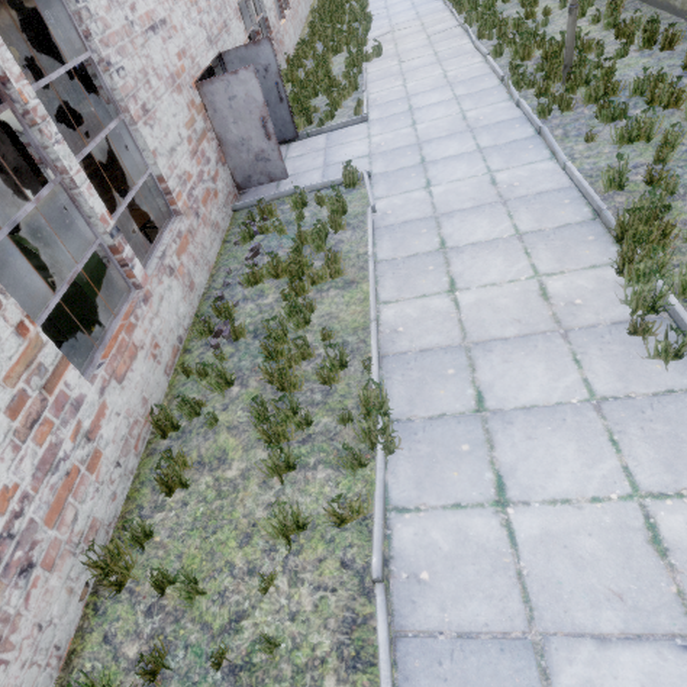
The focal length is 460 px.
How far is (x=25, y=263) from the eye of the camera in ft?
18.2

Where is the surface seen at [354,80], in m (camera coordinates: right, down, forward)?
(0.22, -7.23, 13.26)

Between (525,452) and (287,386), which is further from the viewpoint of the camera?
(287,386)

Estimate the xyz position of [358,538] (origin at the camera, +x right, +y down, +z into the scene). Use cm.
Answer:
(12, 174, 407)

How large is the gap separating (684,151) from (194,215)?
7.47 metres

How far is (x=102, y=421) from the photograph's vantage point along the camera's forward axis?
474cm

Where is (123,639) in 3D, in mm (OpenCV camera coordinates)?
(-1942, 2618, 3799)

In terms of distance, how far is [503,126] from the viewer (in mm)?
9435

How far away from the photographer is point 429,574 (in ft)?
12.3

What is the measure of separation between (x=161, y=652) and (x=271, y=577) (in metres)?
1.07

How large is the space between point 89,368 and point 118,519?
5.49 ft

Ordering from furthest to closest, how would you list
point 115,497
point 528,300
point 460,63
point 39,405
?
point 460,63, point 528,300, point 115,497, point 39,405

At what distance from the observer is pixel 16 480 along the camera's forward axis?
3.60m

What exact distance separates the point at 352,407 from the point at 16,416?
10.7ft

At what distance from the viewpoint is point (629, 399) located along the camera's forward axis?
15.0ft

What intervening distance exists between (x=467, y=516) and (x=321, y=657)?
1642 mm

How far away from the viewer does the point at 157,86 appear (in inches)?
284

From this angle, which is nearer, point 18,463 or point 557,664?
point 557,664

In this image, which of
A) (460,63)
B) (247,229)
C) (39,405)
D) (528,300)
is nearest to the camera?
(39,405)

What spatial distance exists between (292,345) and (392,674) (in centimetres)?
388

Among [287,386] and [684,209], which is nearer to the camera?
[287,386]

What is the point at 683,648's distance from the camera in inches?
123

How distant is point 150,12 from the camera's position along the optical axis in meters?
7.37
